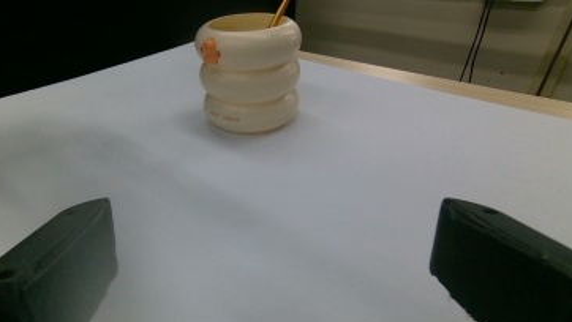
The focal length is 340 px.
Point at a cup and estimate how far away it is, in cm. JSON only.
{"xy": [247, 51], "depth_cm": 29.7}
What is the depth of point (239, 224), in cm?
24.8
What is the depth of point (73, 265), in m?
0.071
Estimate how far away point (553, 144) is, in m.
0.301
